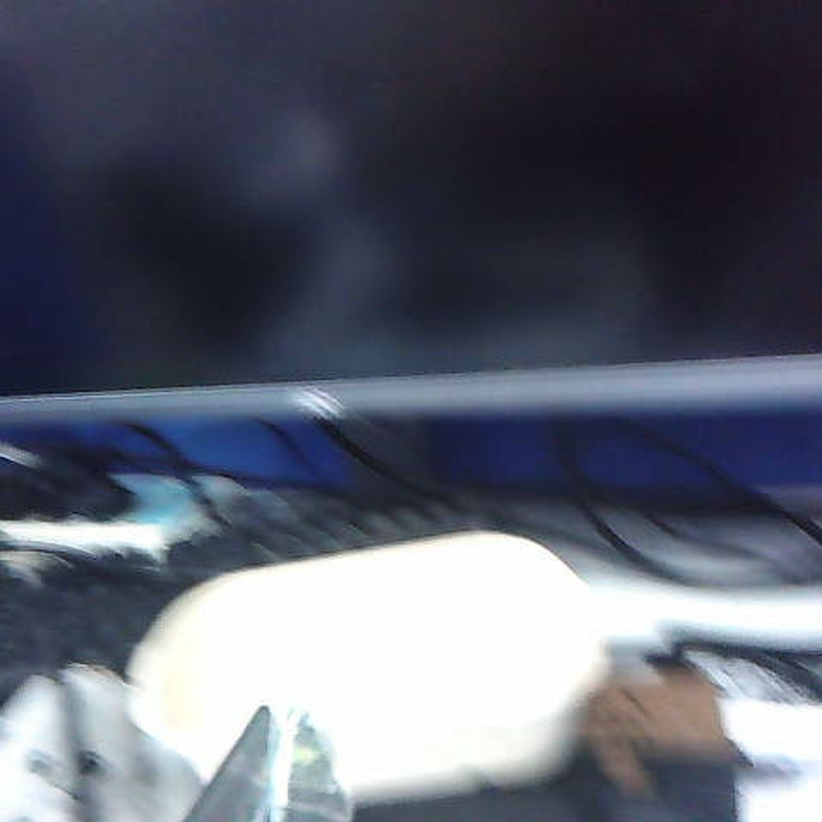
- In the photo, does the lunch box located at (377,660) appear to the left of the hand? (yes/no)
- no
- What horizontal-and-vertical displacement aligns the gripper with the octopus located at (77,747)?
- left 10.6 cm, then down 20.4 cm
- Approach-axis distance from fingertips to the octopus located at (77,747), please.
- about 13.6 cm
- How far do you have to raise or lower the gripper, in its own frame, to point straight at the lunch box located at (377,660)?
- down 22.3 cm
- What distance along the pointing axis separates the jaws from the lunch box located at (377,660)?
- about 20.0 cm
